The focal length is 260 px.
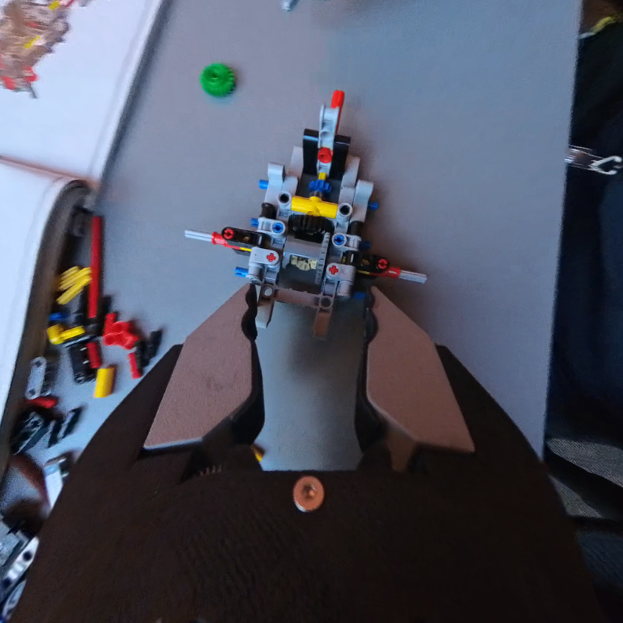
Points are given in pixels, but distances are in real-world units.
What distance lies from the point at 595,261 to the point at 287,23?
277 millimetres

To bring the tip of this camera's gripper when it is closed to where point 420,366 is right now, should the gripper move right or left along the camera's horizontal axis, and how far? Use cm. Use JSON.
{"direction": "right", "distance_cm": 3.5}

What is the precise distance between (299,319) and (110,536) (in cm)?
12.0

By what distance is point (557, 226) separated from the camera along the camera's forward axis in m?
0.160

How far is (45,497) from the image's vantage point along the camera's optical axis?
0.487 ft

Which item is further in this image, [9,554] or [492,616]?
[9,554]

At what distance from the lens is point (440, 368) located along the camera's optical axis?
3.23 inches

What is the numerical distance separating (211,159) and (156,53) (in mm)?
88

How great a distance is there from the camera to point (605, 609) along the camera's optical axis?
15.0 centimetres

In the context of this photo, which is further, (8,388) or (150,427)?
(8,388)

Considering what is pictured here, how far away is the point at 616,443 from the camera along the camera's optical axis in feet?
0.865

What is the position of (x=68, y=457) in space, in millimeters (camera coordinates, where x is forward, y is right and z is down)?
(152, -142, 85)

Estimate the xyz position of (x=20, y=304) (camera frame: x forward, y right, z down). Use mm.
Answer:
(141, -157, -4)

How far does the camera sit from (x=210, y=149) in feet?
0.560

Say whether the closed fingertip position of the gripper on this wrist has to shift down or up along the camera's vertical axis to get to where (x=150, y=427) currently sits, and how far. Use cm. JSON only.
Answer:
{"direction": "down", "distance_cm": 4.4}

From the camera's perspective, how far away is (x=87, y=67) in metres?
0.173

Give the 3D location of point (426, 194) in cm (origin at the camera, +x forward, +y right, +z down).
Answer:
(16.4, 7.3, -7.4)

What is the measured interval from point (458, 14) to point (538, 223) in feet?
0.499

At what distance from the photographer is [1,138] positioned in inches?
6.66

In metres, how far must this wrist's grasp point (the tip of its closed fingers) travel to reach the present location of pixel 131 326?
0.112

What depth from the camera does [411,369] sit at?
0.268 feet

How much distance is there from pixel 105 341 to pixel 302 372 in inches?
4.55

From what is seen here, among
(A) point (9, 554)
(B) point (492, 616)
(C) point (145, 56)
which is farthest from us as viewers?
(C) point (145, 56)

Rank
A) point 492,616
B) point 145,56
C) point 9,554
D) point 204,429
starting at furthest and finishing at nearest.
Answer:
point 145,56 → point 9,554 → point 204,429 → point 492,616

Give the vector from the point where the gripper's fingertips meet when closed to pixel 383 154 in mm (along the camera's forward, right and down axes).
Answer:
(15, 47, -86)

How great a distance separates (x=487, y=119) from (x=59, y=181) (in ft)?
0.855

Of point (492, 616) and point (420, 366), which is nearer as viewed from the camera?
point (492, 616)
